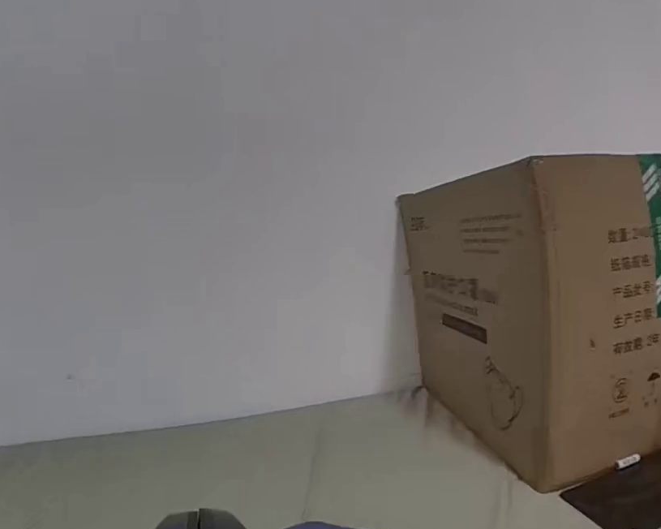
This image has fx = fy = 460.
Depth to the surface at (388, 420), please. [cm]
99.7
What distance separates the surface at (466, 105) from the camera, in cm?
122.2
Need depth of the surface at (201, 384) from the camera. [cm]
111.7
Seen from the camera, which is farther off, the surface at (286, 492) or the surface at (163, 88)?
surface at (163, 88)
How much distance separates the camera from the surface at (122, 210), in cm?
107.3
